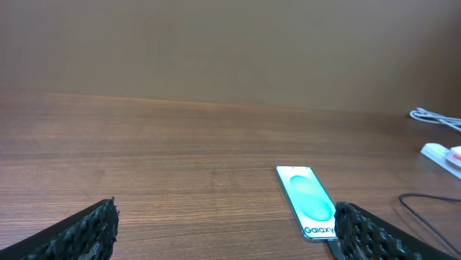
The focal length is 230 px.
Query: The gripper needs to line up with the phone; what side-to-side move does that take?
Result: 123 mm right
